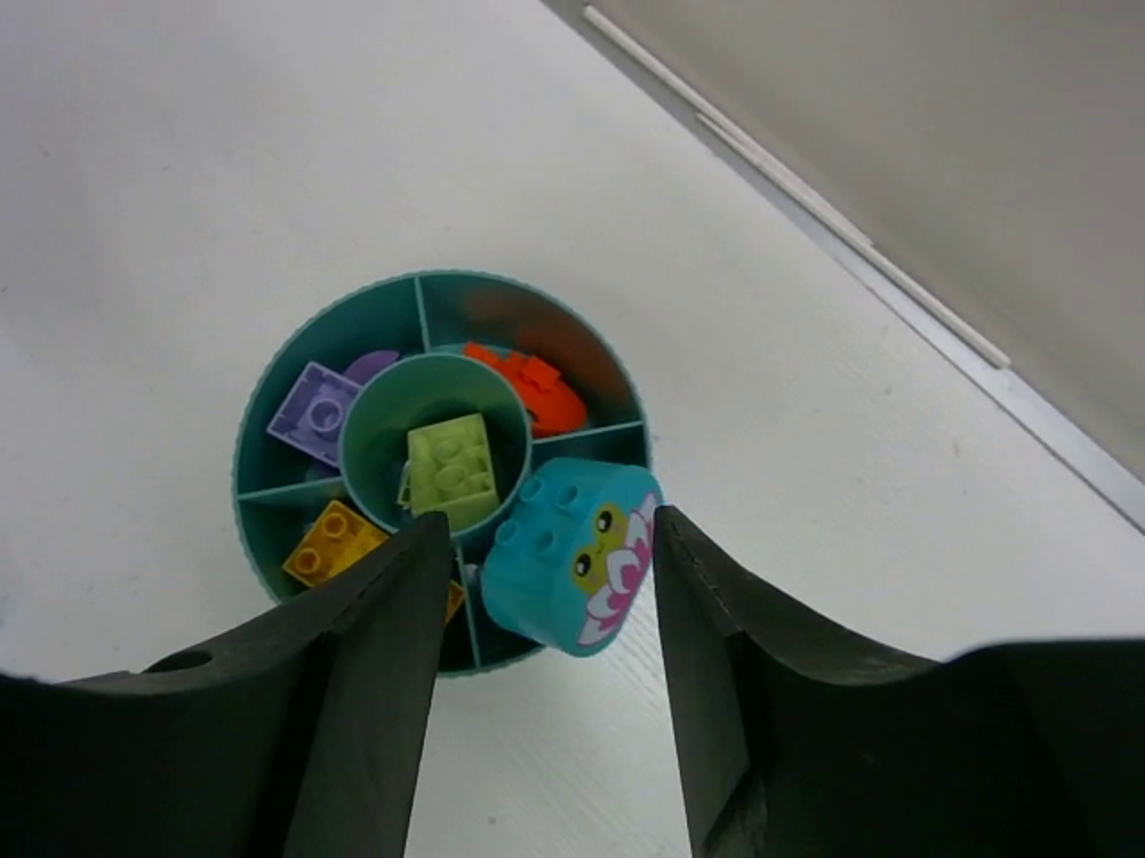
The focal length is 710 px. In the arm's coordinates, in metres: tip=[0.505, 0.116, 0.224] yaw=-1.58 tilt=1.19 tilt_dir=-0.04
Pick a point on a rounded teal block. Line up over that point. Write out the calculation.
Rounded teal block: pixel (569, 558)
Going straight down, the gripper lands at: (540, 567)
Offset right in the image ≈ 0.009 m
Offset up in the image ≈ 0.002 m
Image right, in the arm's axes = (cos(yaw), sin(yaw)) = (cos(-1.58), sin(-1.58)) = (-0.009, -1.000)
Image up, in the arm's axes = (-sin(yaw), cos(yaw)) = (1.000, -0.009)
Move = offset right × image right + offset up × image up = 0.009 × (-0.009, -1.000) + 0.002 × (1.000, -0.009) = (0.002, -0.009) m
Target = tip + move = (0.505, 0.116) + (0.002, -0.009) = (0.507, 0.107) m
Length of the move = √(0.002² + (-0.009)²) = 0.009 m
Lined up before the move (within 0.02 m)? 0.009 < 0.02, so yes
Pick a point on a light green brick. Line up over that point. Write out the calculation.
Light green brick: pixel (451, 469)
Going straight down, the gripper lands at: (540, 567)
Offset right in the image ≈ -0.032 m
Offset up in the image ≈ 0.043 m
Image right, in the arm's axes = (cos(yaw), sin(yaw)) = (cos(-1.58), sin(-1.58)) = (-0.009, -1.000)
Image up, in the arm's axes = (-sin(yaw), cos(yaw)) = (1.000, -0.009)
Move = offset right × image right + offset up × image up = -0.032 × (-0.009, -1.000) + 0.043 × (1.000, -0.009) = (0.043, 0.032) m
Target = tip + move = (0.505, 0.116) + (0.043, 0.032) = (0.548, 0.148) m
Length of the move = √(0.043² + 0.032²) = 0.054 m
Lined up before the move (within 0.02 m)? 0.054 ≥ 0.02, so no
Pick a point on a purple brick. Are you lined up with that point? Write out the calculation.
Purple brick: pixel (313, 415)
Going straight down, the gripper lands at: (540, 567)
Offset right in the image ≈ -0.086 m
Offset up in the image ≈ 0.063 m
Image right, in the arm's axes = (cos(yaw), sin(yaw)) = (cos(-1.58), sin(-1.58)) = (-0.009, -1.000)
Image up, in the arm's axes = (-sin(yaw), cos(yaw)) = (1.000, -0.009)
Move = offset right × image right + offset up × image up = -0.086 × (-0.009, -1.000) + 0.063 × (1.000, -0.009) = (0.064, 0.085) m
Target = tip + move = (0.505, 0.116) + (0.064, 0.085) = (0.569, 0.201) m
Length of the move = √(0.064² + 0.085²) = 0.106 m
Lined up (within 0.02 m)? 0.106 ≥ 0.02, so no
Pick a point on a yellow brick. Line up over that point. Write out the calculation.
Yellow brick: pixel (331, 542)
Going straight down, the gripper lands at: (540, 567)
Offset right in the image ≈ -0.076 m
Offset up in the image ≈ 0.016 m
Image right, in the arm's axes = (cos(yaw), sin(yaw)) = (cos(-1.58), sin(-1.58)) = (-0.009, -1.000)
Image up, in the arm's axes = (-sin(yaw), cos(yaw)) = (1.000, -0.009)
Move = offset right × image right + offset up × image up = -0.076 × (-0.009, -1.000) + 0.016 × (1.000, -0.009) = (0.017, 0.076) m
Target = tip + move = (0.505, 0.116) + (0.017, 0.076) = (0.522, 0.192) m
Length of the move = √(0.017² + 0.076²) = 0.078 m
Lined up before the move (within 0.02 m)? 0.078 ≥ 0.02, so no
